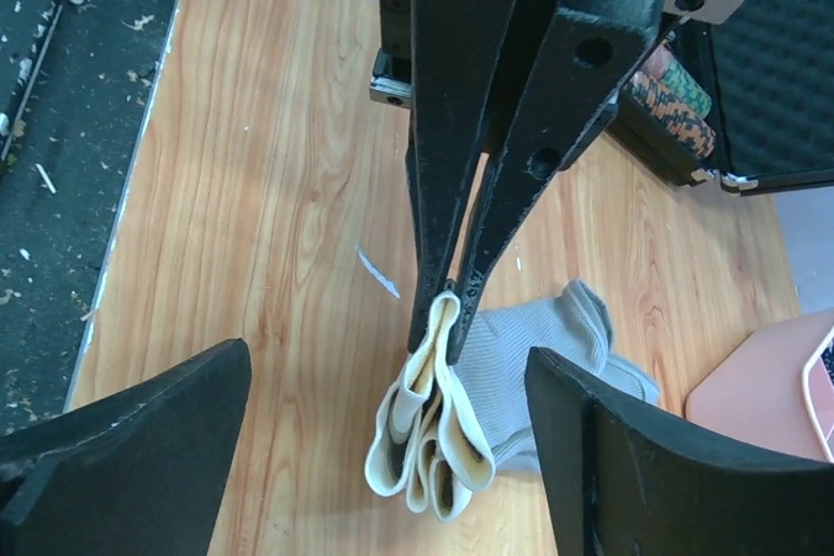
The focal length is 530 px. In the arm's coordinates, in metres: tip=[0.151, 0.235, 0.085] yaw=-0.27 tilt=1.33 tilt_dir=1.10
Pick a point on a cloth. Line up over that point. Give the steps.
Cloth: pixel (453, 425)
Where the gripper would land: (272, 396)
Error right in the picture ≈ 0.031 m
Error up in the picture ≈ -0.015 m
Picture right, in the arm's axes = (cos(yaw), sin(yaw)) = (cos(-0.27), sin(-0.27)) = (0.964, -0.267)
Picture up, in the arm's axes = (-sin(yaw), cos(yaw)) = (0.267, 0.964)
Move = error right · picture right + error up · picture up = 0.031 · (0.964, -0.267) + (-0.015) · (0.267, 0.964) = (0.026, -0.023) m
Target = tip + move = (0.151, 0.235) + (0.026, -0.023) = (0.177, 0.212) m
Length of the move = √(0.026² + (-0.023)²) = 0.035 m
Already lined up (within 0.02 m)? 0.035 ≥ 0.02, so no
